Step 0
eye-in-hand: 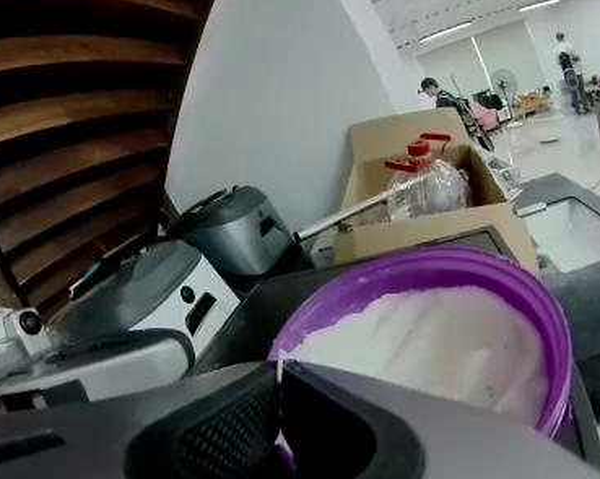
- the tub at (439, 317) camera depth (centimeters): 16
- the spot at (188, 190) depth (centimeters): 171
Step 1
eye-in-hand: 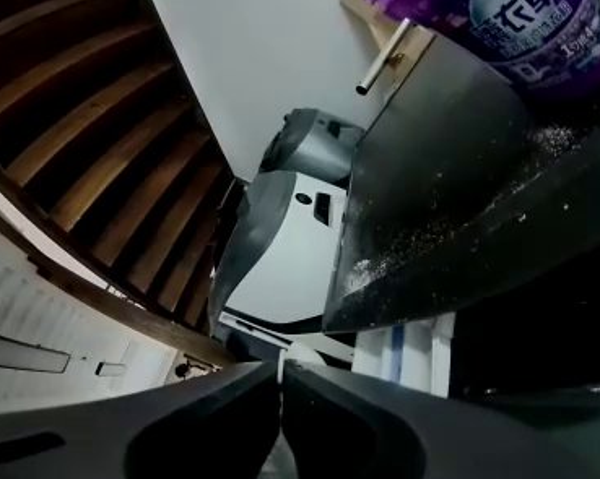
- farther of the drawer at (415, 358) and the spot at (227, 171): spot at (227, 171)
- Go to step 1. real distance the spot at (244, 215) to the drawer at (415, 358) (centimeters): 52
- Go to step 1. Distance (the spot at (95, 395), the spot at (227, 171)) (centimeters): 427
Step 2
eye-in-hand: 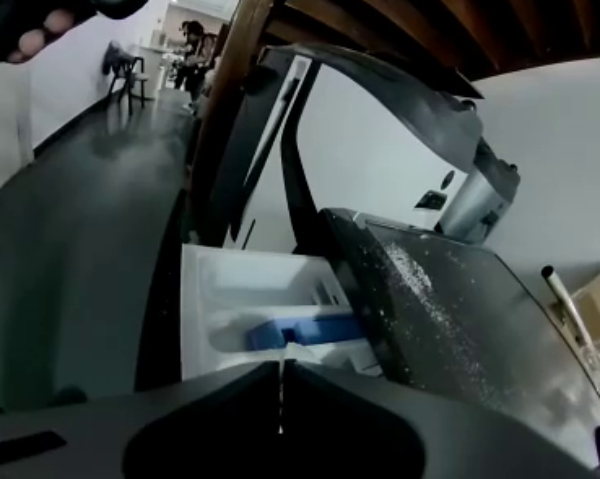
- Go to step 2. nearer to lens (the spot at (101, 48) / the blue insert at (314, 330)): blue insert at (314, 330)
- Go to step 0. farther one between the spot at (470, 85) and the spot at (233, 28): spot at (470, 85)
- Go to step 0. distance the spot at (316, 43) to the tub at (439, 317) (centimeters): 142
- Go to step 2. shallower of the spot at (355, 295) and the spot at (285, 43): spot at (355, 295)
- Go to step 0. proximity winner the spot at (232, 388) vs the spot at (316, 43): spot at (232, 388)
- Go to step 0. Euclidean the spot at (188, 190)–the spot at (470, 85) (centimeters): 572
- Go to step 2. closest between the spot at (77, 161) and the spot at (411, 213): spot at (411, 213)
